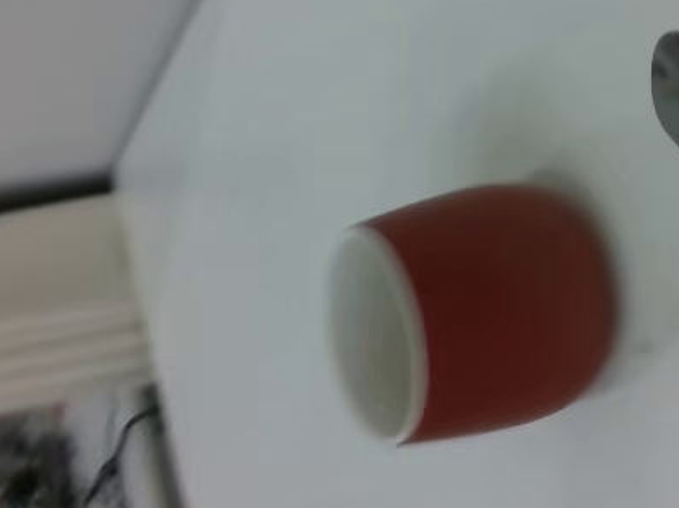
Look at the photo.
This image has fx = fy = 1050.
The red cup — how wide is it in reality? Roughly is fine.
108 millimeters.
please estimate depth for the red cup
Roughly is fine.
355 millimeters.
